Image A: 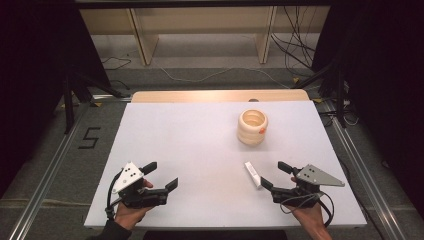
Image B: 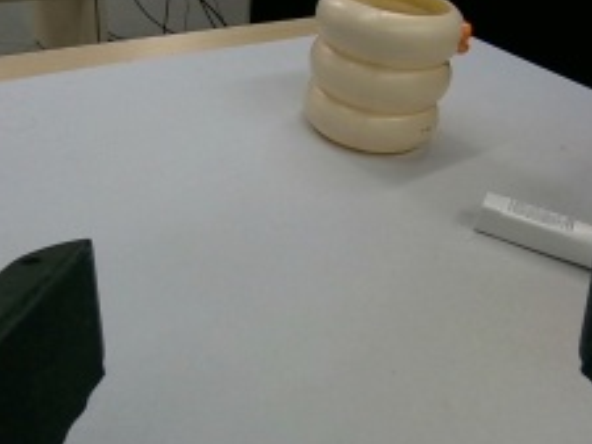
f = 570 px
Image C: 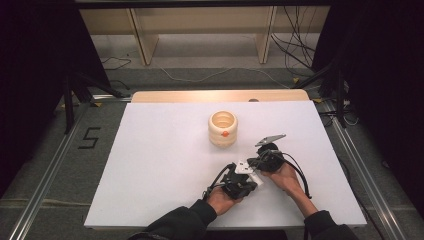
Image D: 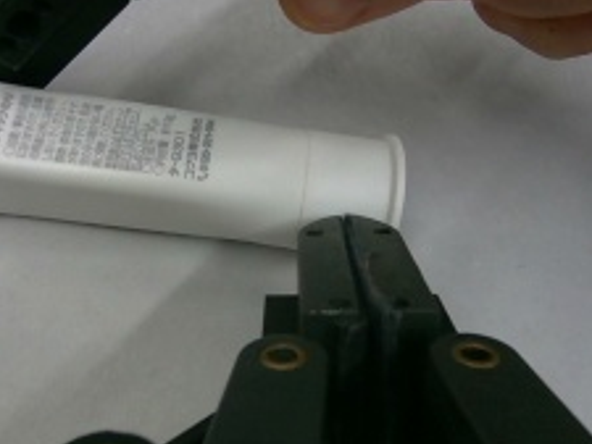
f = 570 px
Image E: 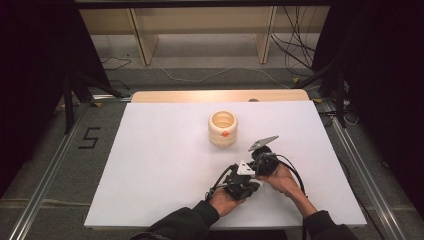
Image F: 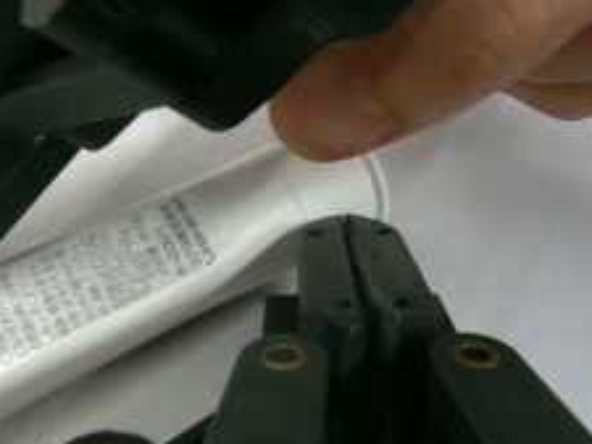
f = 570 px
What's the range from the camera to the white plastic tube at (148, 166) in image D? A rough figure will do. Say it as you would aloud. Eleven centimetres
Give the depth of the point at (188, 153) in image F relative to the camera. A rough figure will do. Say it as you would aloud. Fourteen centimetres
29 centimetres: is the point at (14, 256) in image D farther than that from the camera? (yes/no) No
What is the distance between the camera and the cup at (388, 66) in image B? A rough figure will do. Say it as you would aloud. Thirty-seven centimetres
